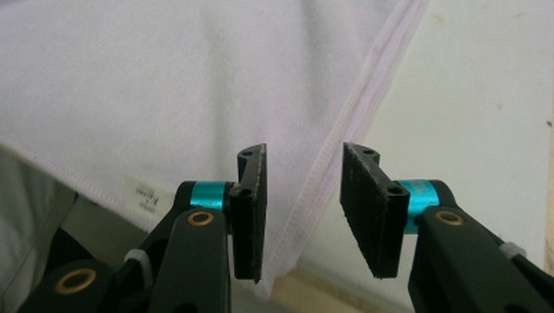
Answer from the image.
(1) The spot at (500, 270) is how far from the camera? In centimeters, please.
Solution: 5
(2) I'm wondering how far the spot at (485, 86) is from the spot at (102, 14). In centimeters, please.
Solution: 28
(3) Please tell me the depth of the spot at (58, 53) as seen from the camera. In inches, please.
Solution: 9
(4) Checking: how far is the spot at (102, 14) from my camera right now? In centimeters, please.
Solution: 24
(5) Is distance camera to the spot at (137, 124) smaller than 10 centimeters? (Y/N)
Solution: N
